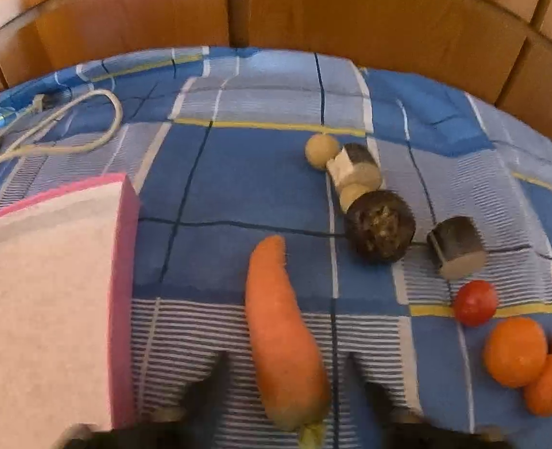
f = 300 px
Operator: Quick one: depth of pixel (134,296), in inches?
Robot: Approx. 5.7 inches.
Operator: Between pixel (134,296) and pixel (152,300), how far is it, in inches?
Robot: Approx. 0.4 inches.
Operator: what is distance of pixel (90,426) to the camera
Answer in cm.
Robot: Approx. 9.4 centimeters.
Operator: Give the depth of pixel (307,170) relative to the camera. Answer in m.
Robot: Approx. 0.212 meters.
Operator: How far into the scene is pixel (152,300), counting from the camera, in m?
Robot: Approx. 0.145 meters.
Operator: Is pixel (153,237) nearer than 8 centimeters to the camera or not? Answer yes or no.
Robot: No.
